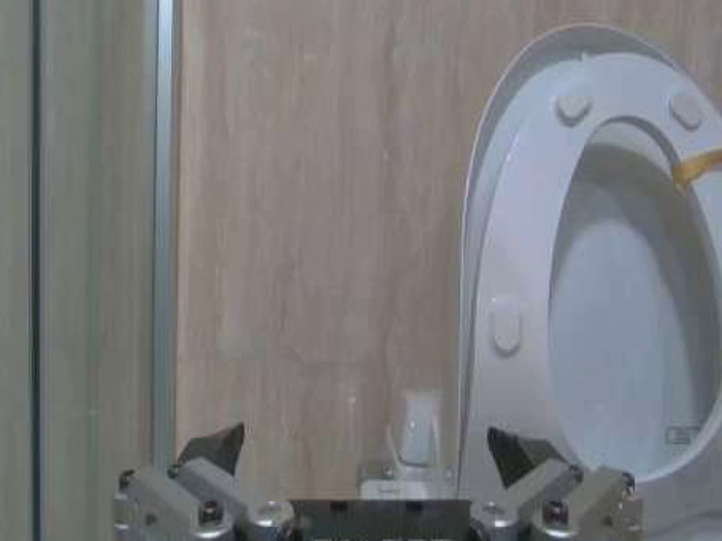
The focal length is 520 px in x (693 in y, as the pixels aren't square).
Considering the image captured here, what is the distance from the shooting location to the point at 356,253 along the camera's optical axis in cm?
85.2

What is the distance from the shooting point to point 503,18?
89.3 cm

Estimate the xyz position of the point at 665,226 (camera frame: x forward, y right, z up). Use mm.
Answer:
(635, 369, 41)

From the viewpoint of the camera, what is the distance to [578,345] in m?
0.639

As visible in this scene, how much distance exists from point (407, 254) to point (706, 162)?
42.9 cm

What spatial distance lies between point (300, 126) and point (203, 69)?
168 millimetres

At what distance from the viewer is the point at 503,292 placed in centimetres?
54.4

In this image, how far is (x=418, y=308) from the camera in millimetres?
869

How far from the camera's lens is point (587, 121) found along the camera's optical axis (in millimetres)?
578

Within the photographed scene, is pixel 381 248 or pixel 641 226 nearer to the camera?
pixel 641 226

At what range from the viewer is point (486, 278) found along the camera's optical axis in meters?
0.545

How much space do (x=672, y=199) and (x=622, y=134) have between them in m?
0.085

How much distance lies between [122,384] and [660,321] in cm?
70.4

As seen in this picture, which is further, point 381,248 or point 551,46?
point 381,248

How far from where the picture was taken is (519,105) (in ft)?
1.977

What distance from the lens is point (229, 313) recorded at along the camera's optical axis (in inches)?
32.09

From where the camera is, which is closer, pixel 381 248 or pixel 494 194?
pixel 494 194

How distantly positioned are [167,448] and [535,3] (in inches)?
32.47

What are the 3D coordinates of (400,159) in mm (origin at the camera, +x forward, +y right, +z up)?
(867, 62, 140)

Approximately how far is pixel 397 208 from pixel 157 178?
38.0 centimetres

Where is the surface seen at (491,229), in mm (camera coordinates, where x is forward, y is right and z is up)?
(553, 136, 33)
